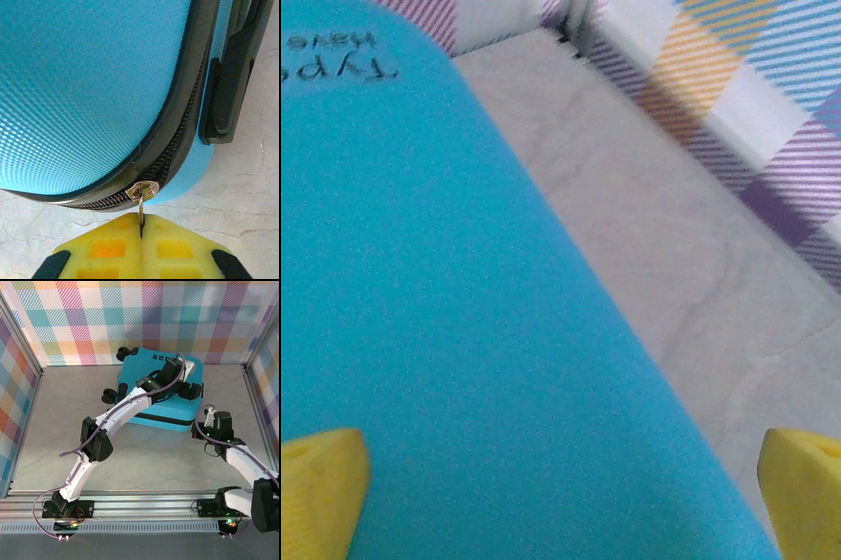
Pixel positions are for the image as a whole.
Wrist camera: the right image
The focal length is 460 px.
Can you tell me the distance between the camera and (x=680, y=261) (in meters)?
0.41

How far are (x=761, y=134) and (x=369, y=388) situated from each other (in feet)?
1.61

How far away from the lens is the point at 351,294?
0.12 metres

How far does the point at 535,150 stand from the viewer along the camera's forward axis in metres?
0.43

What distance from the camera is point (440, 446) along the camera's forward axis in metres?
0.10

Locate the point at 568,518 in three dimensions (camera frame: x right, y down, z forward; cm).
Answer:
(0.2, 5.2, 9.9)

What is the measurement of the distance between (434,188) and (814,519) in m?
0.12

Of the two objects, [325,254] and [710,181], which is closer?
[325,254]

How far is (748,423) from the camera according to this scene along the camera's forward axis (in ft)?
1.16

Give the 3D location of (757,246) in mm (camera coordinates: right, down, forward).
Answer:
(190, -32, 441)

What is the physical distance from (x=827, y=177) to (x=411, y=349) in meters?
0.48

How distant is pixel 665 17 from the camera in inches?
19.28

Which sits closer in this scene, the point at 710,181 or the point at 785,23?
the point at 785,23

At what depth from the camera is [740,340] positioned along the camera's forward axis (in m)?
0.39

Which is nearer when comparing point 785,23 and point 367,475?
point 367,475

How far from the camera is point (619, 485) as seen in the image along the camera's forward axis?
4.13 inches

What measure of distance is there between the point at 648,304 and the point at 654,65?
30.9 cm
